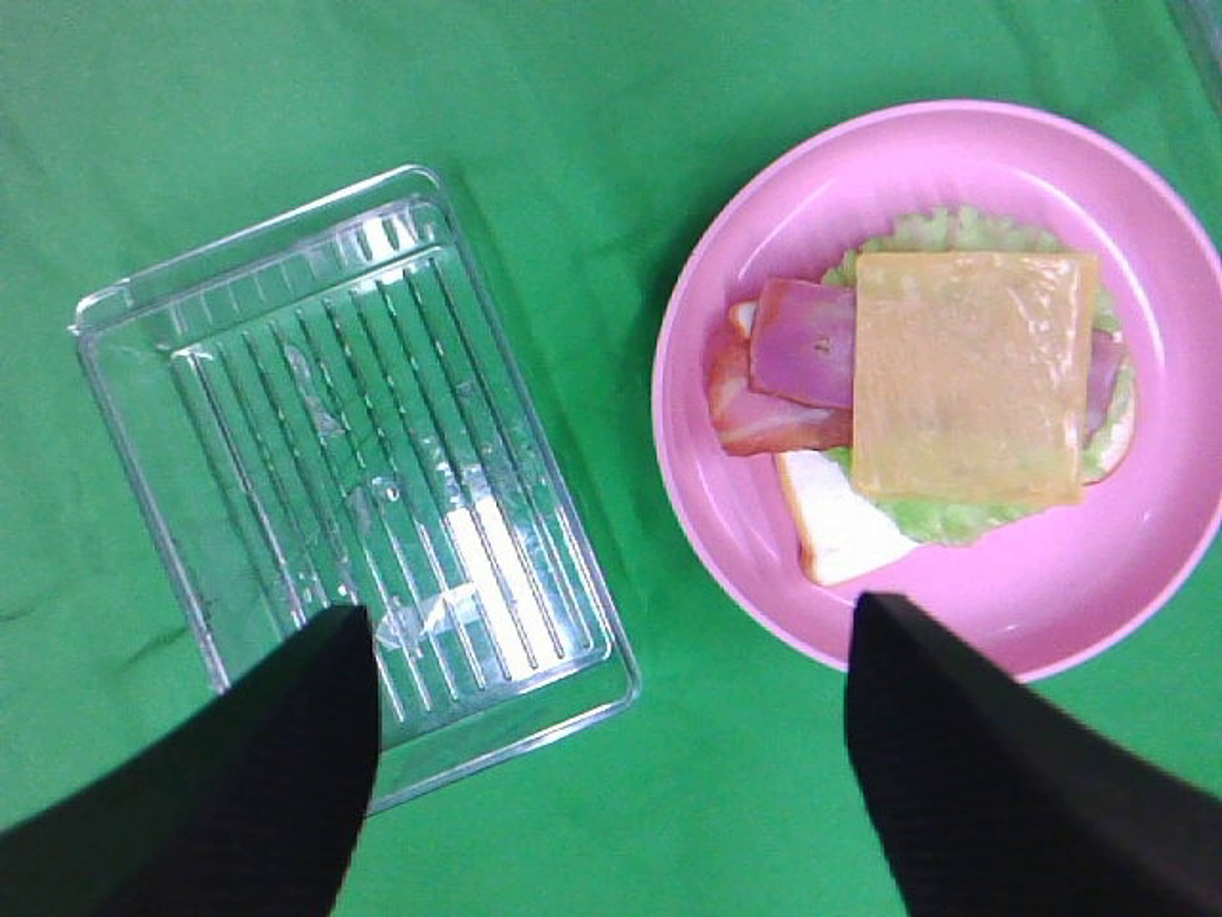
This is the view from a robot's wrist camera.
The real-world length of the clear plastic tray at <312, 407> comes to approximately 226 millimeters.
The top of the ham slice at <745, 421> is 29 millimeters above the table.
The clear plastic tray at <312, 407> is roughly 152 millimeters across.
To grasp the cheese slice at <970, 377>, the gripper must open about 79 millimeters.
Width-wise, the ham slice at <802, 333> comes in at 36 millimeters.
